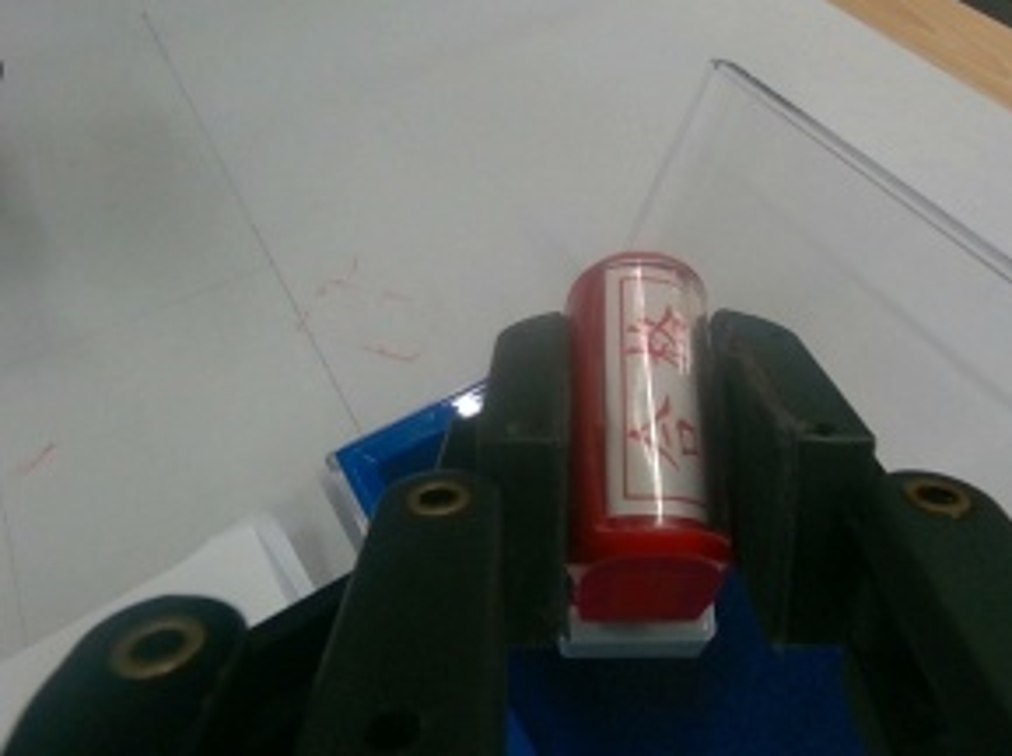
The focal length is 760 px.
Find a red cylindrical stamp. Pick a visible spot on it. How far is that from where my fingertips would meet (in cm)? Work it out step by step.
Where the fingertips would meet: pixel (632, 393), depth ≈ 11.2 cm
Red cylindrical stamp: pixel (649, 544), depth ≈ 8.2 cm
Forward = object depth - fingertip depth = 8.2 - 11.2 = -3.0 cm
Right of the fingertips ≈ -0.1 cm
Down from the fingertips ≈ 1.4 cm
Total distance = √(forward² + right² + down²) = √((-3.0)² + (-0.1)² + 1.4²) = 3.3 cm
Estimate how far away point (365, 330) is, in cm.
24.4
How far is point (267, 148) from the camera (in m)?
0.302
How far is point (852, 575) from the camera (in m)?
0.075
